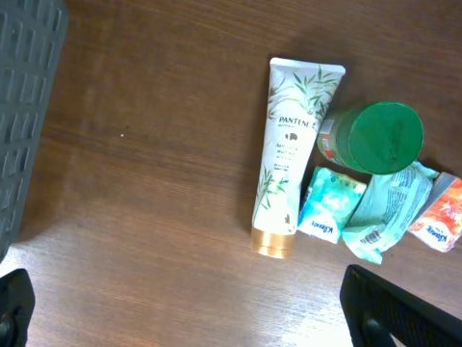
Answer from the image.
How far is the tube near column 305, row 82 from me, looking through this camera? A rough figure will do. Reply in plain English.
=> The tube near column 305, row 82 sits 33 centimetres from the camera.
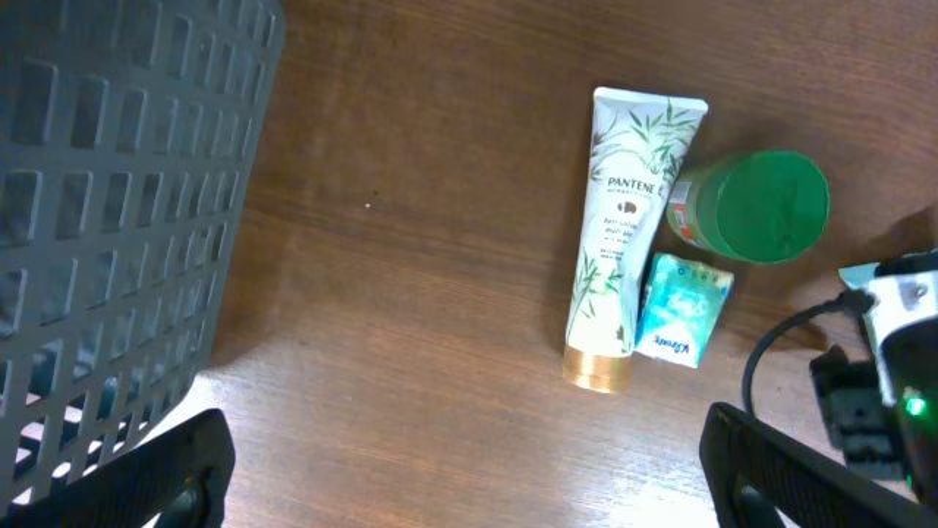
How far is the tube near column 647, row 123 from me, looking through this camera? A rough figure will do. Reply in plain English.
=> The tube near column 647, row 123 sits 33 centimetres from the camera.
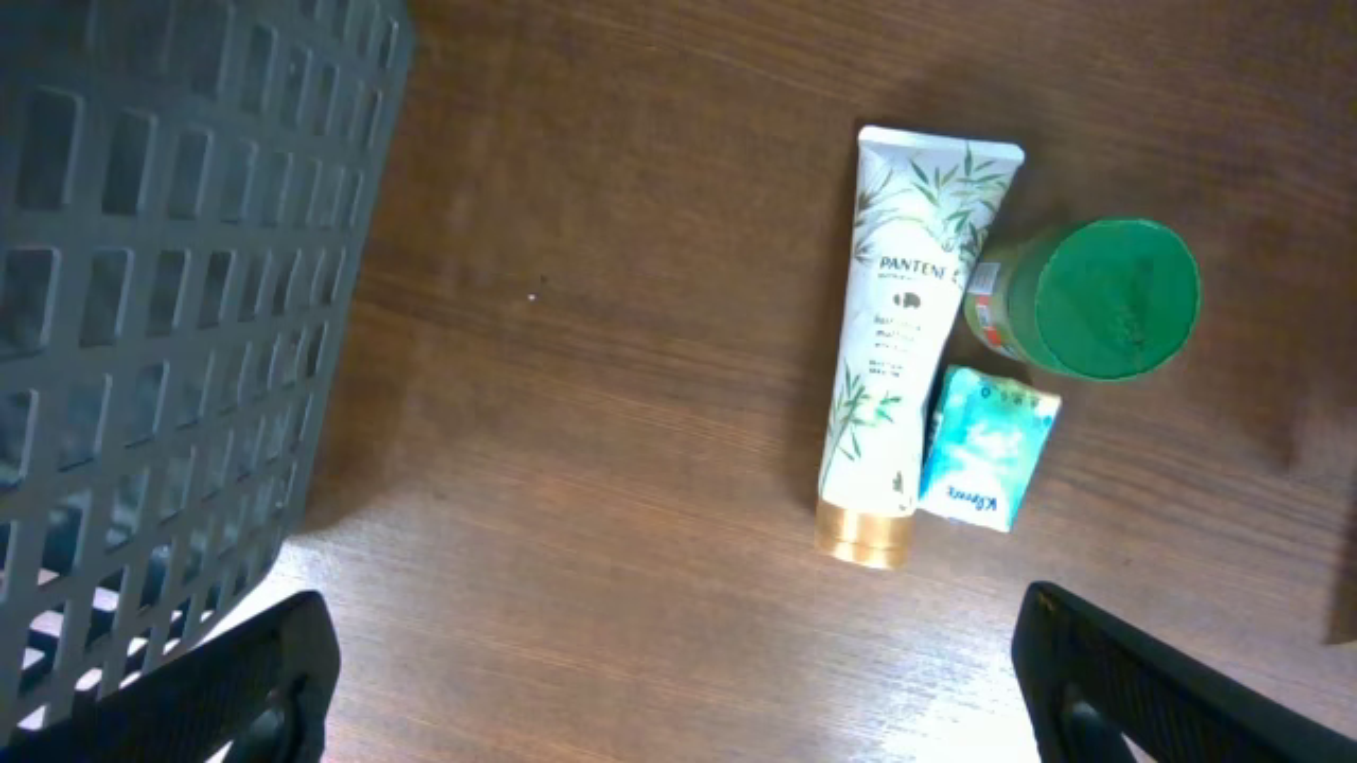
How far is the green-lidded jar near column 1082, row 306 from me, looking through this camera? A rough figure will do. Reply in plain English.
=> The green-lidded jar near column 1082, row 306 sits 27 centimetres from the camera.
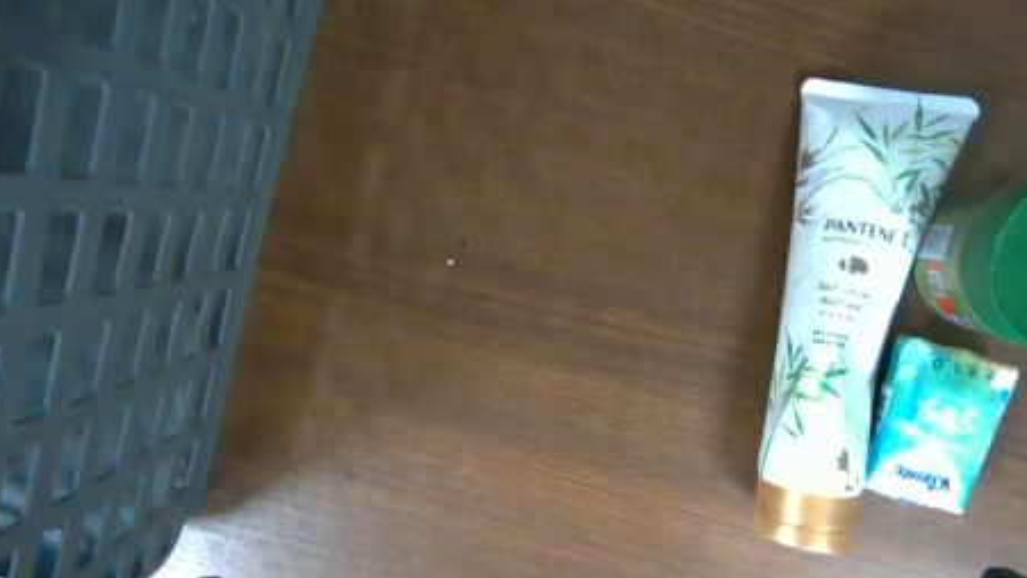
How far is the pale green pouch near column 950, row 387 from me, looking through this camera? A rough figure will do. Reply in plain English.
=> The pale green pouch near column 950, row 387 sits 34 centimetres from the camera.
